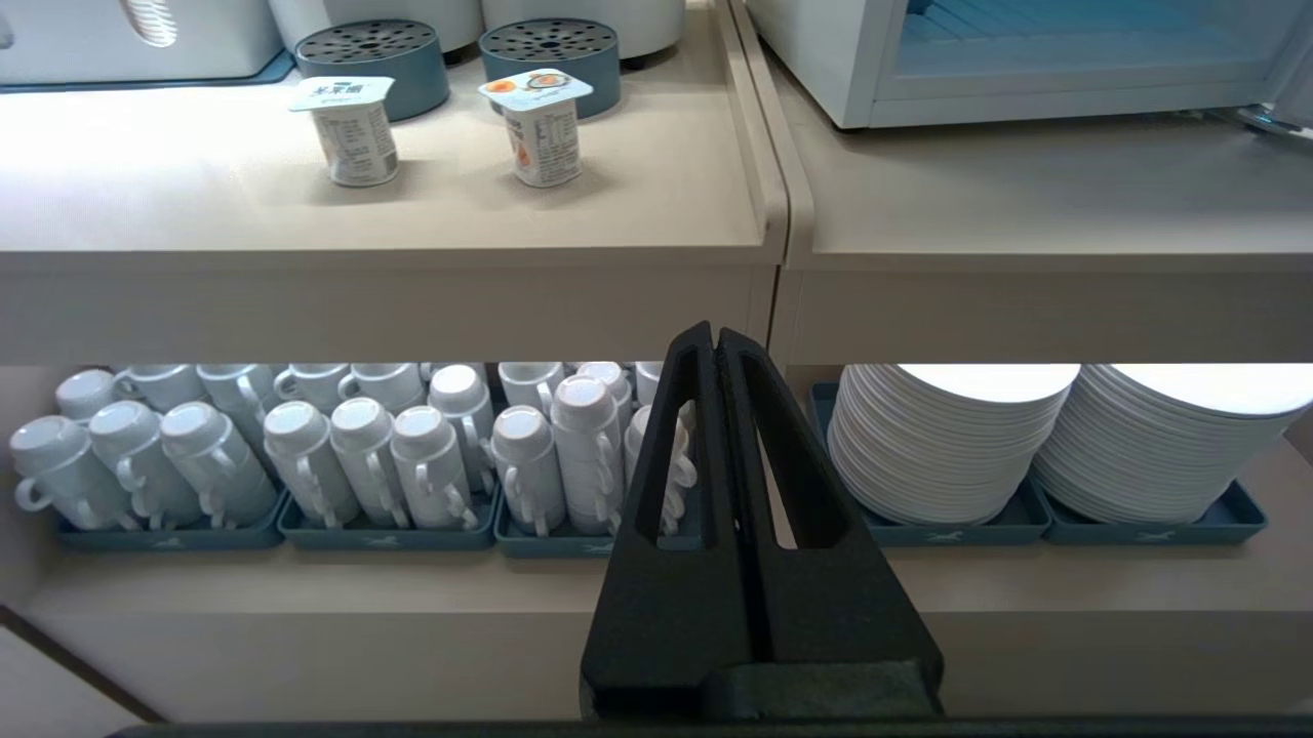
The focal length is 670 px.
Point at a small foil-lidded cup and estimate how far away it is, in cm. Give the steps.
Position in the image: (535, 95)
Edges: (528, 72), (574, 178)
Apparent size = √((574 − 528)² + (178 − 72)²) = 116 px
True size ≈ 7.9 cm
Distance from the camera = focal length × true size / apparent size = 670 × 7.9 / 116 = 45.6 cm
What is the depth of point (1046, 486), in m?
0.86
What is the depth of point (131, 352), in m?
0.49
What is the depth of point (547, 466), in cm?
77.6
